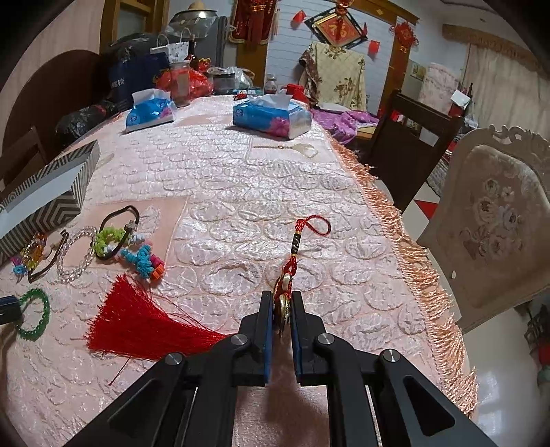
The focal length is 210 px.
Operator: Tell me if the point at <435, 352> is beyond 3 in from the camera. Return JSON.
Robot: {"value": true}
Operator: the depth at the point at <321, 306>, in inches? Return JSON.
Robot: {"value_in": 5.4}
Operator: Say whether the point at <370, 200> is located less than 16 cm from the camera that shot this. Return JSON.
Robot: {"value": false}
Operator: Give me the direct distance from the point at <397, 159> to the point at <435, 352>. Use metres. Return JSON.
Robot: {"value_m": 0.763}
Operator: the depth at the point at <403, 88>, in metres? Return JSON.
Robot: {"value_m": 2.113}
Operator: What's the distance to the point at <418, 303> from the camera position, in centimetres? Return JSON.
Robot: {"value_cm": 13.8}
